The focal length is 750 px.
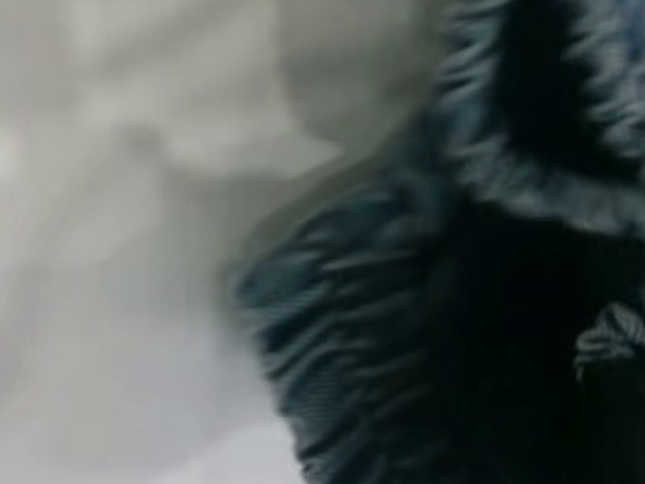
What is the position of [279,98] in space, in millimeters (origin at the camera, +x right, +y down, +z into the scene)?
(-9, -30, 160)

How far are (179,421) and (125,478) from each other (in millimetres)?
16

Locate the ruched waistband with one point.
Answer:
(532,189)

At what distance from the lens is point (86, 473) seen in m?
0.159

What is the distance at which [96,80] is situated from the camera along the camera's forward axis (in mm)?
142

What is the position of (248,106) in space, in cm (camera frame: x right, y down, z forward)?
(-1.5, -2.8, 15.7)

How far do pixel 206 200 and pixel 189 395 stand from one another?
0.043 metres

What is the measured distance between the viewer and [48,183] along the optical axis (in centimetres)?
14.1

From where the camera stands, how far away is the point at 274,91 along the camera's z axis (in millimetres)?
159

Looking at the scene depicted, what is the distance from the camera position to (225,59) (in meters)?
0.152

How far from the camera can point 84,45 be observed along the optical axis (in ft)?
0.466

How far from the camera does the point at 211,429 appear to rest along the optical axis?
170 millimetres

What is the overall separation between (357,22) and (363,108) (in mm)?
19

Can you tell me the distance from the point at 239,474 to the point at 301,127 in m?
0.080

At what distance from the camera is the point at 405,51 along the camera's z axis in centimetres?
17.5
